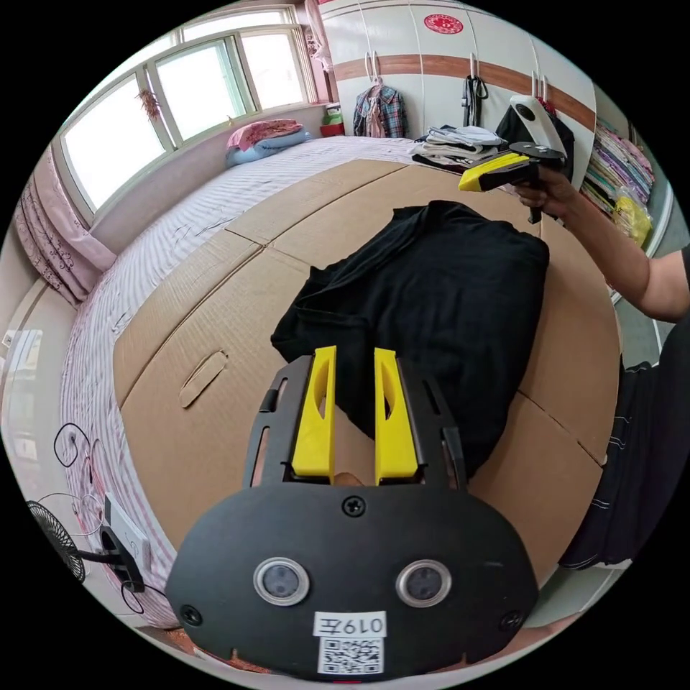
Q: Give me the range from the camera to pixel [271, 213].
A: Roughly 20.0 in
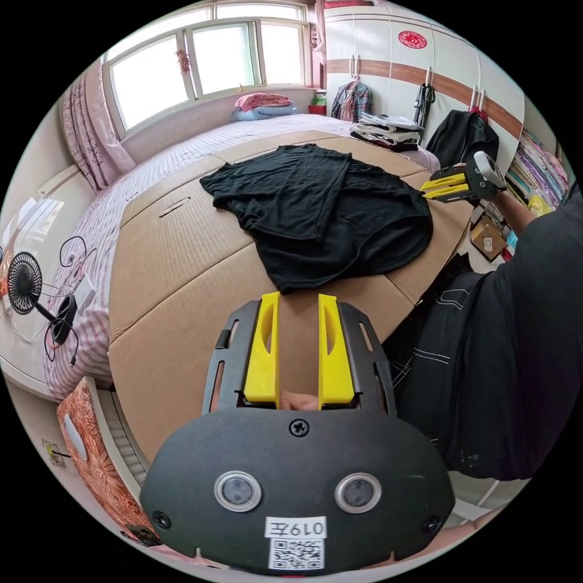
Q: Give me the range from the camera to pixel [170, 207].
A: Roughly 17.4 in
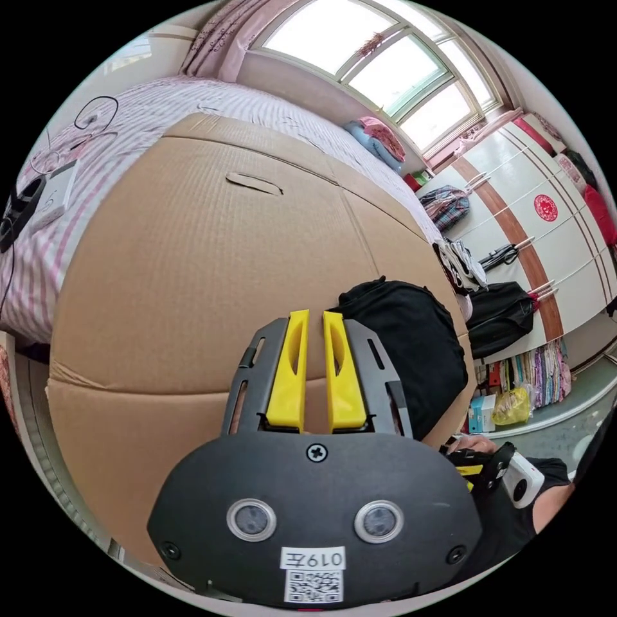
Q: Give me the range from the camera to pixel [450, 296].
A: Roughly 28.5 in
